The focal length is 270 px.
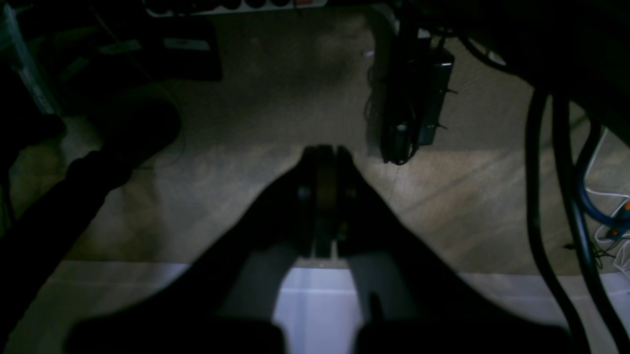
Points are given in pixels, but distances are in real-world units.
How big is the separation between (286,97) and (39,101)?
0.601 m

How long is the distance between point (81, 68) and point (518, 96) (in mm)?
1013

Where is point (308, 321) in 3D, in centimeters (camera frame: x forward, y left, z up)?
(99.5, 4.5, -52.8)

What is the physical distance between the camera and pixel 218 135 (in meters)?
0.737

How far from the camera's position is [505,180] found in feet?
2.627

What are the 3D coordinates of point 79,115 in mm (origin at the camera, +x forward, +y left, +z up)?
(709, 647, 172)

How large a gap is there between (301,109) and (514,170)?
2.104 feet

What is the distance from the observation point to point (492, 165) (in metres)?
0.768

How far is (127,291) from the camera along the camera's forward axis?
106.4 cm

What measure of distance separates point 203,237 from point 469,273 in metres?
1.102

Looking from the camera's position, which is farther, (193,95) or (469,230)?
(469,230)

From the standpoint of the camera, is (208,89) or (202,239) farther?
(202,239)

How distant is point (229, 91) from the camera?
0.652m

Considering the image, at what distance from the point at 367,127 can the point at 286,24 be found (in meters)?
0.305

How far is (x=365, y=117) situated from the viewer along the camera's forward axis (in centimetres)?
68.4

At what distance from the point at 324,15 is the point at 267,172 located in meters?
0.447

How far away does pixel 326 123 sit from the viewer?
2.293 feet

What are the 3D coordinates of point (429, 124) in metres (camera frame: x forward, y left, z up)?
(0.633, -0.259, 0.132)

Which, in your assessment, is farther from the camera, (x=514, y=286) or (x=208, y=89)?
(x=514, y=286)

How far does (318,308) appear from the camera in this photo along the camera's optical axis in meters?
1.021

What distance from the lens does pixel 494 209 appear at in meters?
0.881
